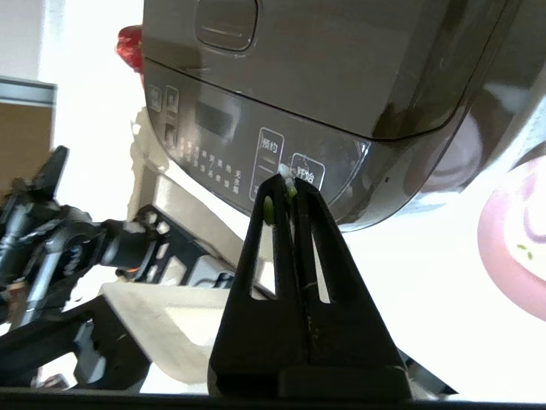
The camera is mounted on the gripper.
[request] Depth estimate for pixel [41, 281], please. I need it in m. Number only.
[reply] 0.498
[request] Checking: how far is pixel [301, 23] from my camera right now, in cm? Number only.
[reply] 18.0
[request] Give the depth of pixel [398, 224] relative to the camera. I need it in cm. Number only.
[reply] 36.7
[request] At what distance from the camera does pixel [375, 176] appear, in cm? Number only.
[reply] 17.7
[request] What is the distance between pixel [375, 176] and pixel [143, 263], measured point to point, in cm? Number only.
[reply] 52.5
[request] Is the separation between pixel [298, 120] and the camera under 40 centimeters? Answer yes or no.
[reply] Yes.
